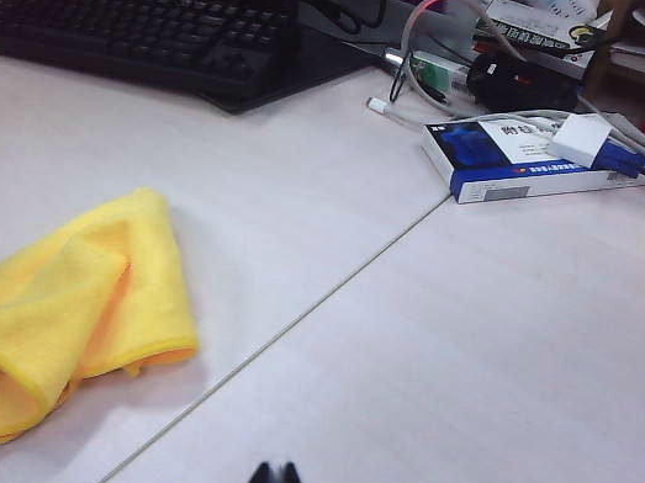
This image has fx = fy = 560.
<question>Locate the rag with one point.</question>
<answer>(62,308)</answer>
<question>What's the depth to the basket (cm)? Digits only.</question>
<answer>Not in view</answer>
